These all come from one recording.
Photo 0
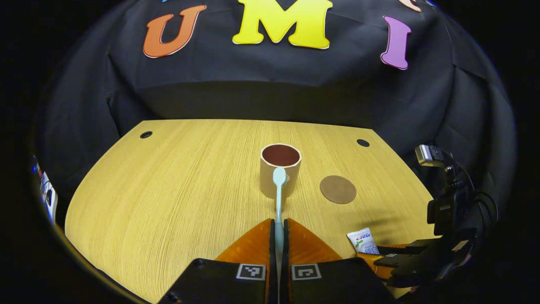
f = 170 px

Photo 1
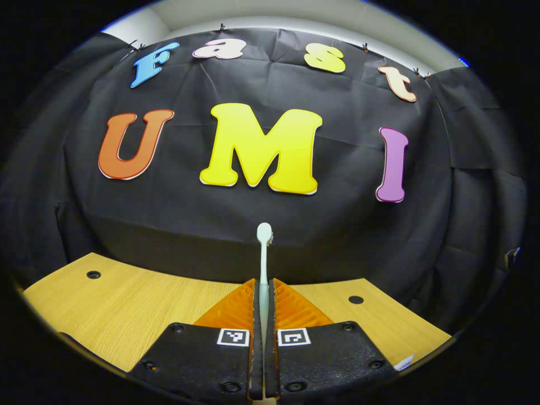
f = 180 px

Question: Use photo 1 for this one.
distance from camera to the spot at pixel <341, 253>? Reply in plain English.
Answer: I'd say 0.561 m.

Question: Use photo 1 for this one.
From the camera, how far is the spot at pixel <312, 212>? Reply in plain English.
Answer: 0.534 m from the camera.

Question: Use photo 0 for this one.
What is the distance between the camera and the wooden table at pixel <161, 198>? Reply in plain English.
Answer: 0.335 m from the camera.

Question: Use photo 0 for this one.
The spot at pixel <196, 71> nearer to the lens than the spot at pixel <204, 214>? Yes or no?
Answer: No

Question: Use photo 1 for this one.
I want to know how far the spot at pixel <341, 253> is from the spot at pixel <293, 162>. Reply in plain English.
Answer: 0.377 m

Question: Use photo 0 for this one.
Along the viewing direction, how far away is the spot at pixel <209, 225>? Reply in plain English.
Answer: Around 0.298 m.

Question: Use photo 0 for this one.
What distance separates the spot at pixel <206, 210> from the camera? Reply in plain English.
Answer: Its depth is about 0.330 m.

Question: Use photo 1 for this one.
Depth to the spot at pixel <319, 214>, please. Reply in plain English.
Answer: The camera is 0.537 m from the spot at pixel <319, 214>.

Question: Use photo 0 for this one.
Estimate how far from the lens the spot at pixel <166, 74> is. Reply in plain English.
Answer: Its depth is about 0.485 m.

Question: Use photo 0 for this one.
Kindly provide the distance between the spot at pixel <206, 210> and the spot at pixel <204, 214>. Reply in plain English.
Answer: ~0.012 m

